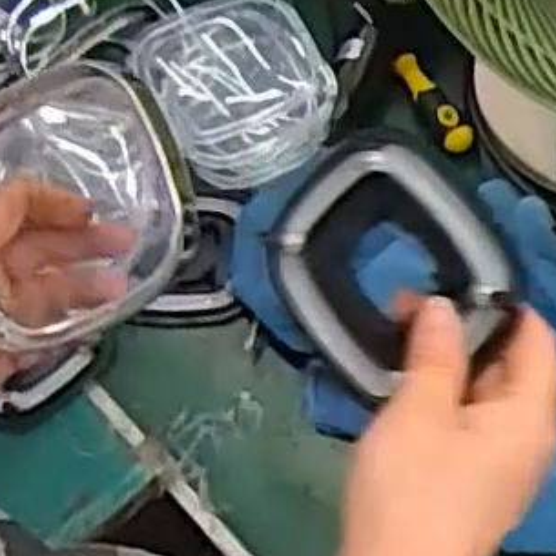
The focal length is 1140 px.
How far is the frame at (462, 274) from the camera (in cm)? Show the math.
Opposite edges: (324, 155), (483, 361)
Actual size ≈ 10.7 cm
Size in pixels = √((483 - 324)² + (361 - 155)²) = 260 px
Depth = focal length × actual size / size in pixels = 1140 × 10.7 / 260 = 46.9 cm
